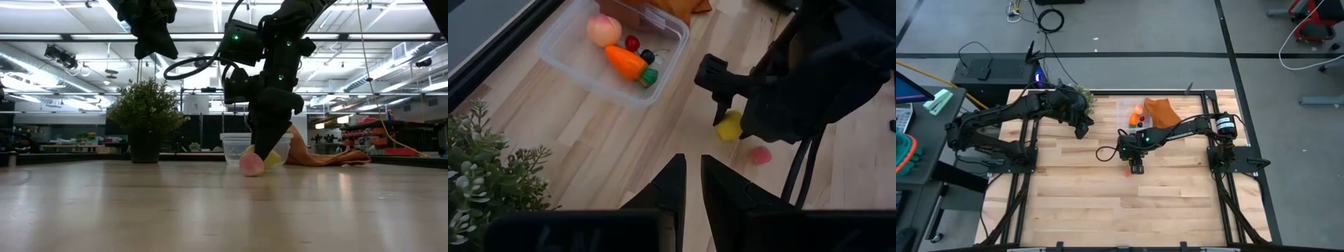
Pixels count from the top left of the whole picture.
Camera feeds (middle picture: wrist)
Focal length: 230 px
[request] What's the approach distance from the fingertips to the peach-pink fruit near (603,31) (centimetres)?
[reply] 27.5
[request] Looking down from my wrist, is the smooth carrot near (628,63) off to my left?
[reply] yep
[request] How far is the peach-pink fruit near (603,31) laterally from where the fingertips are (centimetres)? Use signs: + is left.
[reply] 11.7
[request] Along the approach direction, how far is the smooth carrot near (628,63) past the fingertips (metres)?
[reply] 0.255
